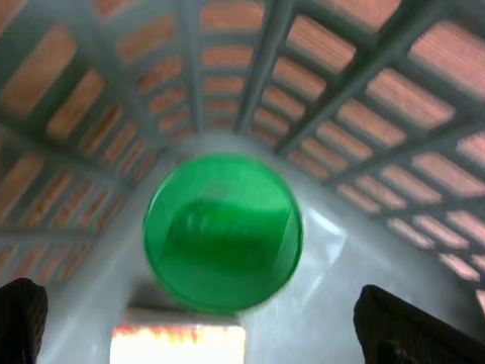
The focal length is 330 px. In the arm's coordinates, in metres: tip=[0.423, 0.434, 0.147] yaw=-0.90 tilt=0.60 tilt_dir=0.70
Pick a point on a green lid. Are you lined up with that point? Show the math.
Green lid: pixel (222, 225)
Going straight down, the gripper lands at: (197, 277)
Gap right in the picture ≈ 0.010 m
Gap up in the picture ≈ 0.022 m
Picture right, in the arm's axes = (cos(yaw), sin(yaw)) = (cos(-0.90), sin(-0.90)) = (0.622, -0.783)
Picture up, in the arm's axes = (-sin(yaw), cos(yaw)) = (0.783, 0.622)
Move = gap right × picture right + gap up × picture up = 0.010 × (0.622, -0.783) + 0.022 × (0.783, 0.622) = (0.023, 0.006) m
Goal = tip + move = (0.423, 0.434) + (0.023, 0.006) = (0.446, 0.440) m
Distance to move = √(0.023² + 0.006²) = 0.024 m
Lined up (within 0.02 m)? 0.024 ≥ 0.02, so no
